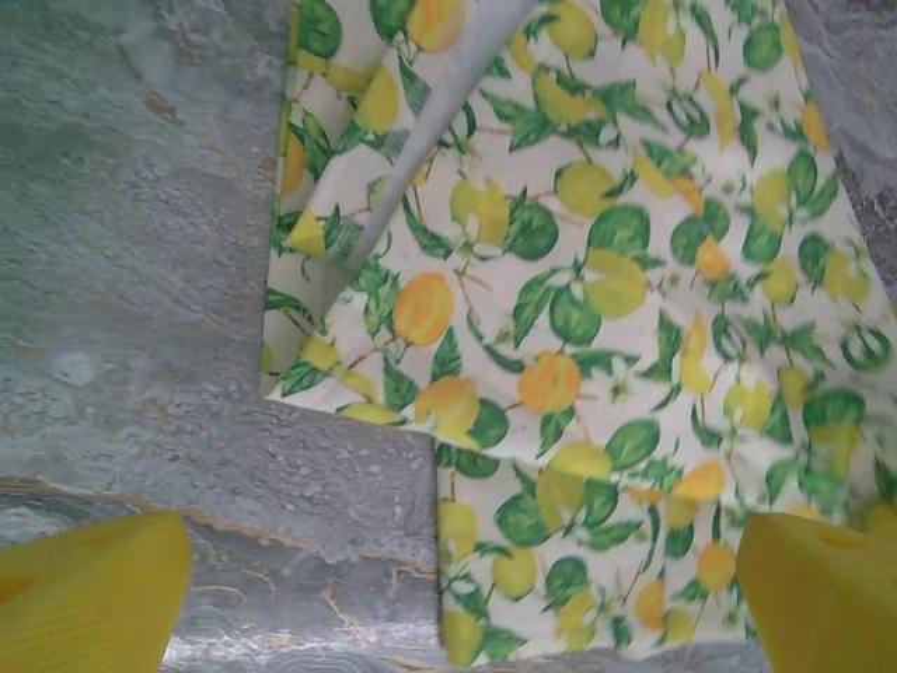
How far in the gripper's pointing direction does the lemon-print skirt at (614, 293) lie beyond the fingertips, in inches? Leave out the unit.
4.4
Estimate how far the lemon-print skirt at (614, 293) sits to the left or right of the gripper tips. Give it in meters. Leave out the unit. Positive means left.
-0.053
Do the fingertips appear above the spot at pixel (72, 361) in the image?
no
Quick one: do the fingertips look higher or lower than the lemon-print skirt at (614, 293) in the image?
lower
